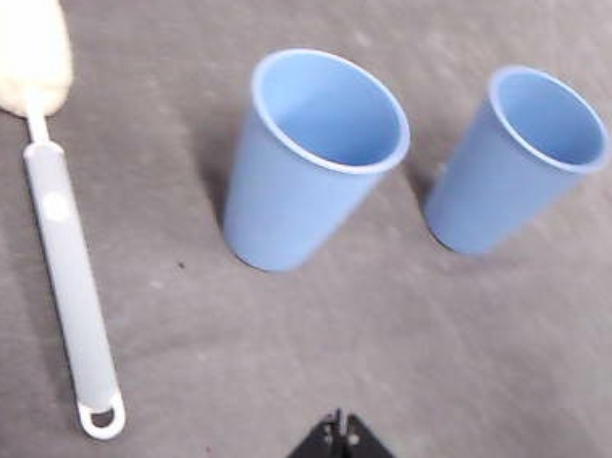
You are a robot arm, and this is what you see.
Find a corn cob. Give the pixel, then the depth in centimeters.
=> Not in the image.
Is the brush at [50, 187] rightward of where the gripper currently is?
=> Nope.
